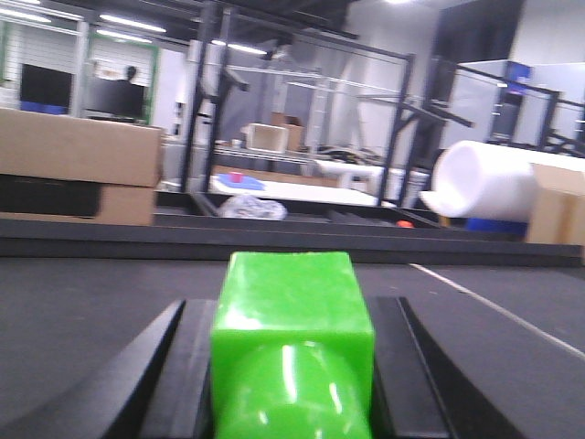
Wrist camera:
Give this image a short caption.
Gripper holding a bright green object
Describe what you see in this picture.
A bright green object is held between dark gripper fingers in front of a dark surface, with cardboard boxes, a white roll and a metal frame blurred in the background.
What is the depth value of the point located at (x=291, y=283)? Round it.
4 inches.
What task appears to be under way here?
The gripper seems to be picking up or moving a green object.
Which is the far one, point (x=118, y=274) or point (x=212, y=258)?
Point (x=212, y=258).
